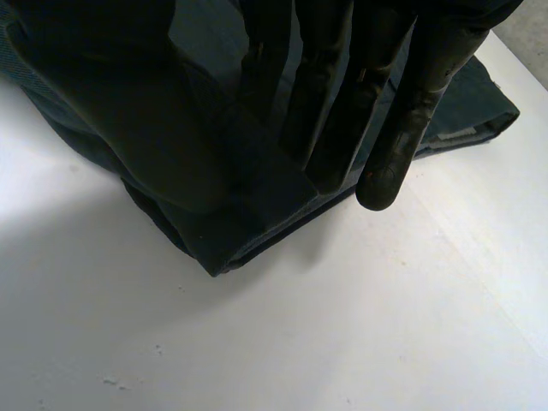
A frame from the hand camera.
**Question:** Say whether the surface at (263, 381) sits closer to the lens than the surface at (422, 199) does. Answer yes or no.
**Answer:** Yes.

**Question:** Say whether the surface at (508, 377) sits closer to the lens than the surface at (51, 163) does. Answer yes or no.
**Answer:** No.

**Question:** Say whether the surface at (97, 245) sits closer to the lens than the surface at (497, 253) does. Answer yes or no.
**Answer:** Yes.

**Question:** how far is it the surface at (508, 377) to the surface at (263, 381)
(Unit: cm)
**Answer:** 15 centimetres.

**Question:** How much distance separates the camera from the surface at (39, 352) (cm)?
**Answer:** 10 centimetres.

